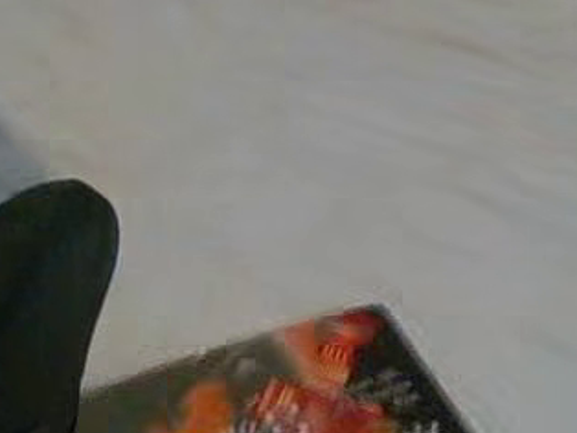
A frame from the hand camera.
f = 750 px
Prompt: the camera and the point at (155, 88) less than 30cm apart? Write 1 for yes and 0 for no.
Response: 0

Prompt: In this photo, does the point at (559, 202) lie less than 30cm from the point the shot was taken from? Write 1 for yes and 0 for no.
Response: 0

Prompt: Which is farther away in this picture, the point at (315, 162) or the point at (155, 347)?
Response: the point at (315, 162)

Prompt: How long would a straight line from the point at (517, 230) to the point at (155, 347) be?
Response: approximately 20cm

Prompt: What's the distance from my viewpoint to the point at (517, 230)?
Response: approximately 39cm

